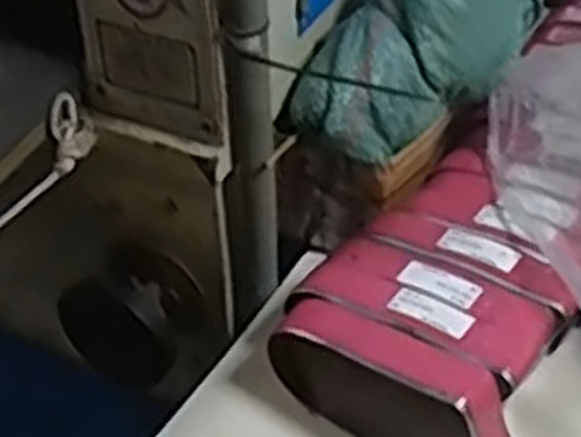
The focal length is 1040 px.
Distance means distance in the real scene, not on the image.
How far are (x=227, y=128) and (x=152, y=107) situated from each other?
2.26 inches

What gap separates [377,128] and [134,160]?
17.5cm

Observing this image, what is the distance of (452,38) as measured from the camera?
2.306 feet

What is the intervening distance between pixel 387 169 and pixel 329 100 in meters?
0.067

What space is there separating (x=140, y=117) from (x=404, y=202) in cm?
20.5

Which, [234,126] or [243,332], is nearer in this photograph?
[234,126]

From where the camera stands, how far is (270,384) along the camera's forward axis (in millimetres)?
708

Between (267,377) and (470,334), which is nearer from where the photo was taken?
(470,334)

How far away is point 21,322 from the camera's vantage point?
955 millimetres

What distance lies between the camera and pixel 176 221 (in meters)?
0.768

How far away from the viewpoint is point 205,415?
688 mm

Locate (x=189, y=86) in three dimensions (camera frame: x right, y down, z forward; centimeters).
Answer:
(-6.4, -8.4, 66.0)

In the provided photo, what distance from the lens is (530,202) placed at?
715 millimetres

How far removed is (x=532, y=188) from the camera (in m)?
0.731

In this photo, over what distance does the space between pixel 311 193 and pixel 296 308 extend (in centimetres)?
12.7

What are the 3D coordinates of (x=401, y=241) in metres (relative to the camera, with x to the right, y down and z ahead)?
(0.072, 0.015, 0.696)

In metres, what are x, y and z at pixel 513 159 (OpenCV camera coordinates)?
(0.157, -0.043, 0.750)

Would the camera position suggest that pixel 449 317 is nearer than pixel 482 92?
Yes

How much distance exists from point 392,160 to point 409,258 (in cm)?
8.2

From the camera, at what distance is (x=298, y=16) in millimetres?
720

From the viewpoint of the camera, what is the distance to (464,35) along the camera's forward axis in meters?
0.703
